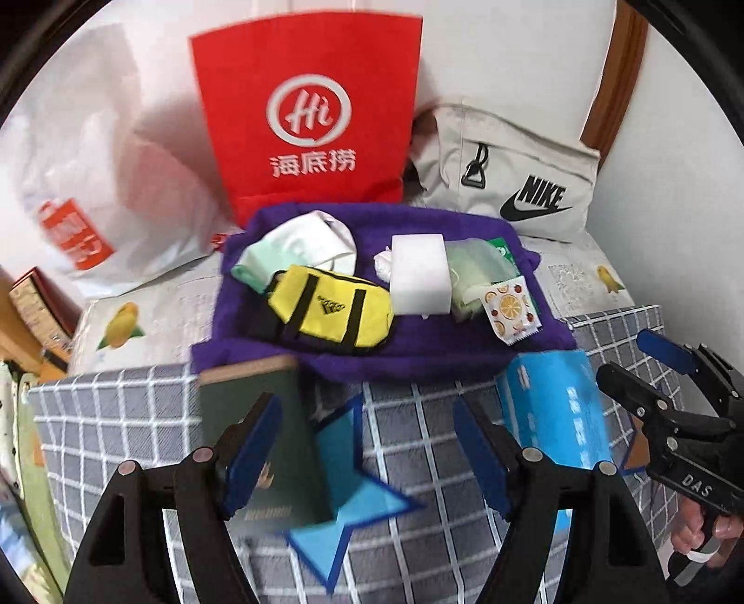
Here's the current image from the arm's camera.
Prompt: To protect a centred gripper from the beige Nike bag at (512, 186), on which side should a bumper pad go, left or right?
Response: Right

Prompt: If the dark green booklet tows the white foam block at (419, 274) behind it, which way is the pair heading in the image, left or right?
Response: Left

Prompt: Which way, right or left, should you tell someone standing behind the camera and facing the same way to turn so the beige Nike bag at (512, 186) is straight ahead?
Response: Right

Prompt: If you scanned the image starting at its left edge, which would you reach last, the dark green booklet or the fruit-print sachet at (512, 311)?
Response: The fruit-print sachet

